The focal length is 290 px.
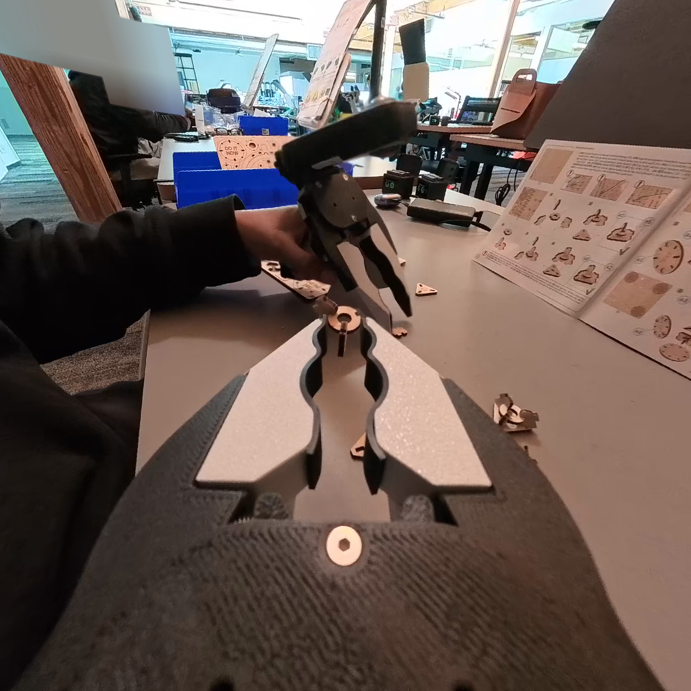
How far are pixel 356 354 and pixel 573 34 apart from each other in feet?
23.13

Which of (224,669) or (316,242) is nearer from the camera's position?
(224,669)

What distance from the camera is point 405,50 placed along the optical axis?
2.24 m

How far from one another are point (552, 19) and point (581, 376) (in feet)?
23.43

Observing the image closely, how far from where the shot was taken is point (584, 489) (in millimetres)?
182

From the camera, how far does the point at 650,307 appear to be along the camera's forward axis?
28.4 centimetres

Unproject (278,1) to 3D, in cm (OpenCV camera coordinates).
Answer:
(-103.1, -524.8, 442.9)

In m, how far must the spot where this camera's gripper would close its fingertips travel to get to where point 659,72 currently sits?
0.45

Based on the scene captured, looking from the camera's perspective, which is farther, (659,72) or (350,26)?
(350,26)

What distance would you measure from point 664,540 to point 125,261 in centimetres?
44.8

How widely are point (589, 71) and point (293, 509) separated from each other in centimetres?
58.1

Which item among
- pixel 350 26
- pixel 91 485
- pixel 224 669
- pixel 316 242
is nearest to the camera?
pixel 224 669

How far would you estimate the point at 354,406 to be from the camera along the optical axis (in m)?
0.23

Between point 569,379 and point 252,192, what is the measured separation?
0.48m

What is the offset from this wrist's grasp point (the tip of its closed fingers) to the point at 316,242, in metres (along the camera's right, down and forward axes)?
(-0.025, -0.075, 0.099)

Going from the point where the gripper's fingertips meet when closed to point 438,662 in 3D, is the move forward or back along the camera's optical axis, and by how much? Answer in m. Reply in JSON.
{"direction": "back", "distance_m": 0.114}

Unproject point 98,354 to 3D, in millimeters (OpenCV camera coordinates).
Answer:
(-1099, 41, 1289)

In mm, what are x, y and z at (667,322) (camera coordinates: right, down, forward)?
(304, -22, 273)

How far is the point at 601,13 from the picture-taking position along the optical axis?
4.10 meters

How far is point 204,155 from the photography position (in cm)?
56.1

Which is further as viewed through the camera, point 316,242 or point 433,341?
point 433,341

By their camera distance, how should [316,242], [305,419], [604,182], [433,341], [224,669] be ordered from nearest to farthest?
1. [224,669]
2. [305,419]
3. [316,242]
4. [433,341]
5. [604,182]

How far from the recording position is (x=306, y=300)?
34.7cm

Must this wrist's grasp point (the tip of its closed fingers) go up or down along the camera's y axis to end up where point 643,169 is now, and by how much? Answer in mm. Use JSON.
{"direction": "up", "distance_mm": 164}

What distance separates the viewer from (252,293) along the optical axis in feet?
1.16

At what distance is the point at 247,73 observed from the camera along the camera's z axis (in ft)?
15.49

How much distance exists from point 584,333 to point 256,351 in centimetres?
34.4
